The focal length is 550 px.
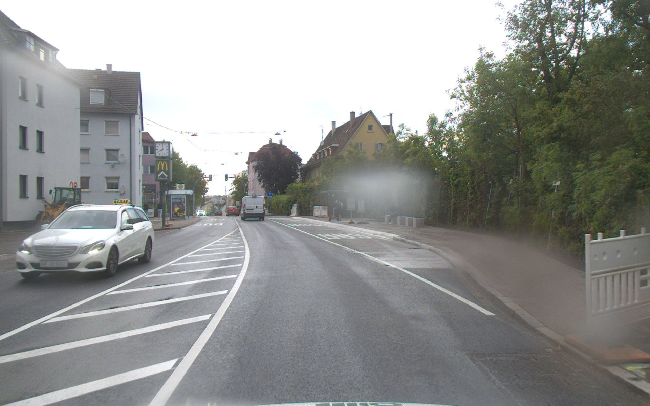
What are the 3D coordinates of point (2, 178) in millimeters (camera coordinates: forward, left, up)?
(31151, 18683, 1182)

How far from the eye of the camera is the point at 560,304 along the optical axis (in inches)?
292

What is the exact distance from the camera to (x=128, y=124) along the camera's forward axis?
53.6 metres

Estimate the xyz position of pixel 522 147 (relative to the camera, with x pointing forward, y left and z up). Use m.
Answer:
(23.46, -8.23, 2.14)

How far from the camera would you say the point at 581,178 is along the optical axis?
1172 centimetres

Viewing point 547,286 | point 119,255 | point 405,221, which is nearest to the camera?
point 547,286

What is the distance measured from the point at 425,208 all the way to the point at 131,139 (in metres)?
32.6

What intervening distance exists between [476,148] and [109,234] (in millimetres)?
15799

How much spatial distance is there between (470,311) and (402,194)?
106ft

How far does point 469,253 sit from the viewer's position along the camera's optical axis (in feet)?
49.8

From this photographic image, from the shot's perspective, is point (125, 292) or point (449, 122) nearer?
point (125, 292)

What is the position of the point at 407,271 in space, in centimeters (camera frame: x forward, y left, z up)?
(1222, -172, -153)

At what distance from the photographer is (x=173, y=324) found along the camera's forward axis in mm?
6931

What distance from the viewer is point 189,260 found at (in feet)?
49.8

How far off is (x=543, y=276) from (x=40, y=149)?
112 feet

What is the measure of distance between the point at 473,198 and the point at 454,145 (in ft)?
8.74

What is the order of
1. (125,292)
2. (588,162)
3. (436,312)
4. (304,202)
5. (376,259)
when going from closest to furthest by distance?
(436,312)
(125,292)
(588,162)
(376,259)
(304,202)

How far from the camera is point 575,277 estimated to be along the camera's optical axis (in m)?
9.78

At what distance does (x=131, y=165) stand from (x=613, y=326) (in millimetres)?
53120

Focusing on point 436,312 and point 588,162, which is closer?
point 436,312

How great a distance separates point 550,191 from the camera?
15.7 m

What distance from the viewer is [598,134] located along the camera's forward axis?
12777 mm

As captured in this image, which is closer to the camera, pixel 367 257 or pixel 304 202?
pixel 367 257
